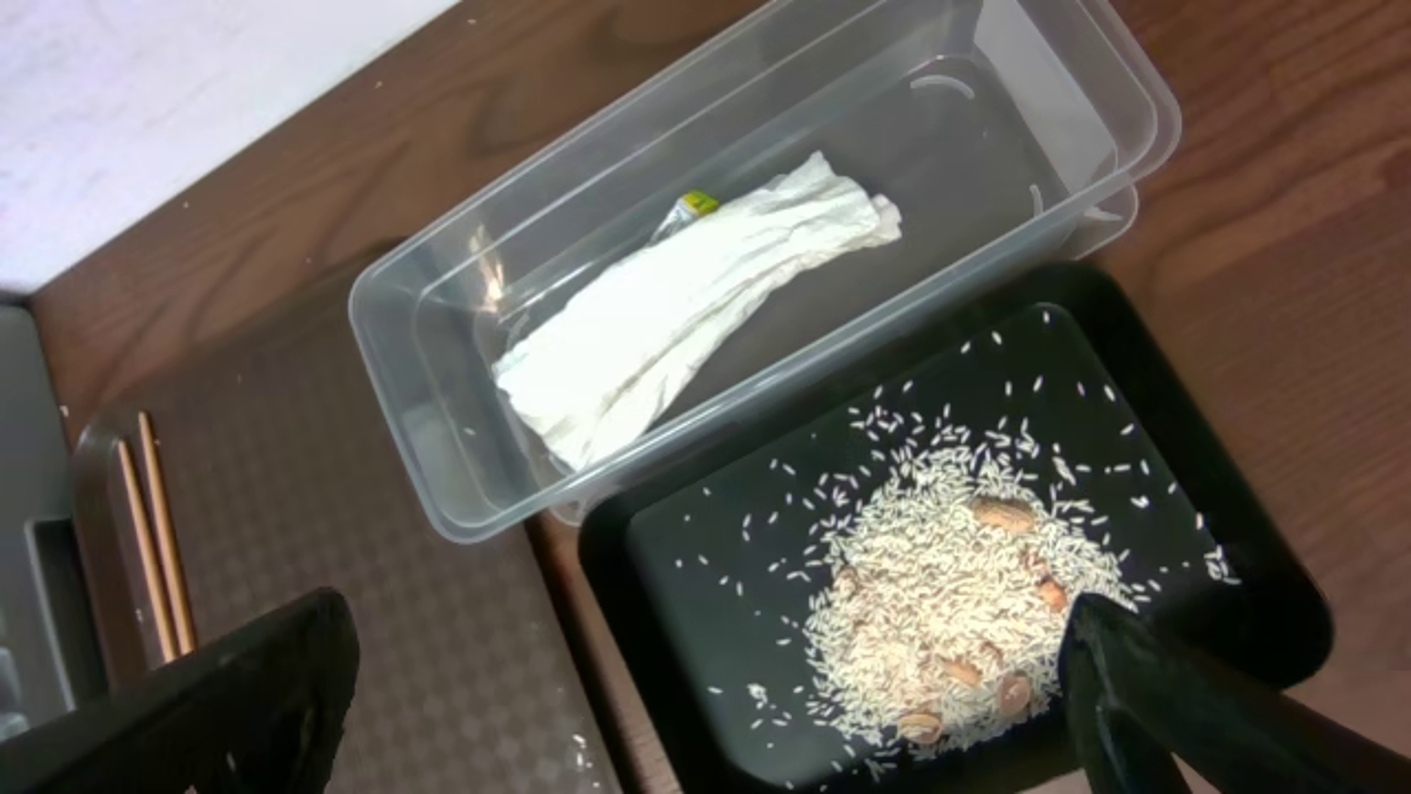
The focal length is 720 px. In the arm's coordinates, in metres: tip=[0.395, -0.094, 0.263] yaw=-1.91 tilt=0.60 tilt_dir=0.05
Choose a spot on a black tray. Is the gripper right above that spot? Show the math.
Black tray: pixel (697, 631)
Spot straight below the gripper: (841, 531)
Gap right in the picture: about -0.073 m
Gap up in the picture: about -0.052 m
Picture right, in the arm's axes = (cos(yaw), sin(yaw)) = (cos(-1.91), sin(-1.91)) = (-0.333, -0.943)
Picture up, in the arm's axes = (-sin(yaw), cos(yaw)) = (0.943, -0.333)
Move = gap right * picture right + gap up * picture up = -0.073 * (-0.333, -0.943) + (-0.052) * (0.943, -0.333) = (-0.025, 0.086) m
Target = tip + move = (0.395, -0.094) + (-0.025, 0.086) = (0.370, -0.008) m
Distance to move = sqrt((-0.025)^2 + 0.086^2) = 0.090 m
Lined up (within 0.02 m)? 0.090 >= 0.02, so no
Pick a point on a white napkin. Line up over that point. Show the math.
White napkin: pixel (596, 373)
Spot straight below the gripper: (841, 531)
Gap right in the picture: about -0.113 m
Gap up in the picture: about 0.076 m
Picture right, in the arm's axes = (cos(yaw), sin(yaw)) = (cos(-1.91), sin(-1.91)) = (-0.333, -0.943)
Picture up, in the arm's axes = (-sin(yaw), cos(yaw)) = (0.943, -0.333)
Move = gap right * picture right + gap up * picture up = -0.113 * (-0.333, -0.943) + 0.076 * (0.943, -0.333) = (0.109, 0.081) m
Target = tip + move = (0.395, -0.094) + (0.109, 0.081) = (0.504, -0.013) m
Distance to move = sqrt(0.109^2 + 0.081^2) = 0.136 m
Lined up to begin with (within 0.02 m)? 0.136 >= 0.02, so no
